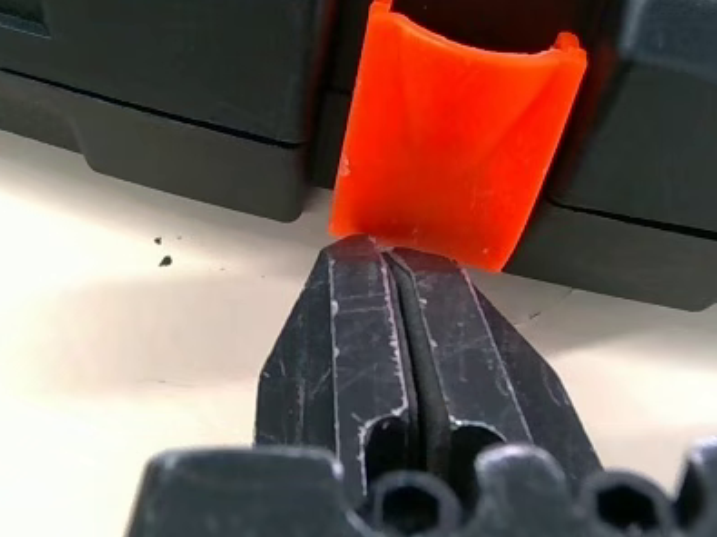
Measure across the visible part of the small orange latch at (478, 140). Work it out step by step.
Physical size ~ 2.7 cm
Endpoints: (349, 111), (554, 157)
Apparent size = sqrt((554 - 349)**2 + (157 - 111)**2) = 210 px
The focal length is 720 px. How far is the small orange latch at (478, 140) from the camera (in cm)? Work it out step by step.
Distance from the camera = focal length * physical size / apparent size = 720 * 2.7 / 210 = 9.3 cm
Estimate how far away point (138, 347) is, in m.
0.113
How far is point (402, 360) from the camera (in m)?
0.067
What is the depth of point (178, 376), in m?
0.111
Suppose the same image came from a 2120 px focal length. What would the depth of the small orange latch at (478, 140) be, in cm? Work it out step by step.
Distance from the camera = focal length * physical size / apparent size = 2120 * 2.7 / 210 = 27.3 cm
